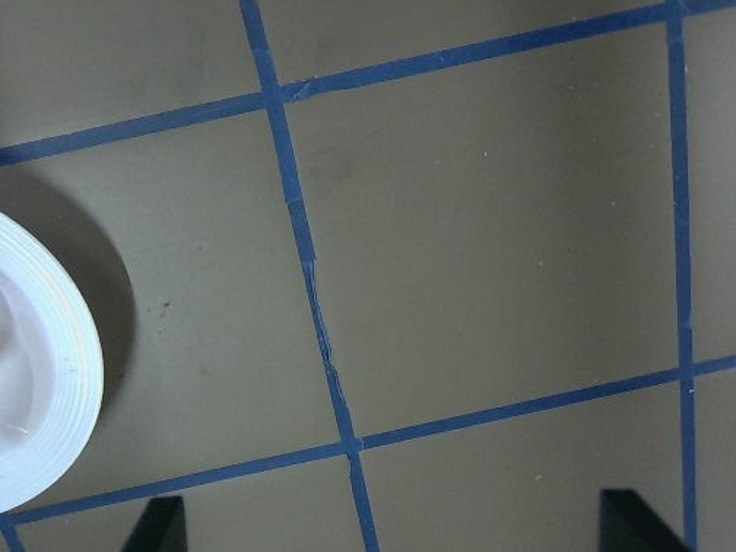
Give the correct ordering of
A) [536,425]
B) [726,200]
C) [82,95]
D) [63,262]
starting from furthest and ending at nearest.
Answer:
[536,425], [726,200], [63,262], [82,95]

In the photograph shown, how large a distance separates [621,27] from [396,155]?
14.8cm

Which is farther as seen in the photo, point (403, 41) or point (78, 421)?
point (78, 421)

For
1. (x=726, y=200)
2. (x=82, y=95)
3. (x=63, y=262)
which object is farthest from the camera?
(x=726, y=200)

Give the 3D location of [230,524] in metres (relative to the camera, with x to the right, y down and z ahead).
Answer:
(-0.099, 0.178, 0.485)

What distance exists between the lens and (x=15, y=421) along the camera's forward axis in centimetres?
42.0

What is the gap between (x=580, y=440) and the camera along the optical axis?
0.491m

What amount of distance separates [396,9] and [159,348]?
25.2 centimetres

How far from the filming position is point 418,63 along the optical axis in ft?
1.278

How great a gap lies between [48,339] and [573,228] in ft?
1.076

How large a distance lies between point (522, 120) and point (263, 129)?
153 mm

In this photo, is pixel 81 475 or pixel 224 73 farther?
pixel 81 475

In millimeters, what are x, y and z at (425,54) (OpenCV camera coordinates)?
(33, -127, 388)

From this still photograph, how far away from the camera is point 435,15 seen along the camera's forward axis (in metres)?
0.382

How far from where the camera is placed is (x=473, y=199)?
421mm

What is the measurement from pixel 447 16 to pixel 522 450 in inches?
11.69

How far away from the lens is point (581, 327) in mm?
460

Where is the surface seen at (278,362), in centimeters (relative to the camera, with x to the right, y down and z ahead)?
(-5.9, 5.7, 44.5)

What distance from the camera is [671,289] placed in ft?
1.502

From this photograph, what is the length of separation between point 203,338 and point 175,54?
0.572 feet

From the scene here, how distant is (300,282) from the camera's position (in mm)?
427

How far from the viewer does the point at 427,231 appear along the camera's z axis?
1.395 ft
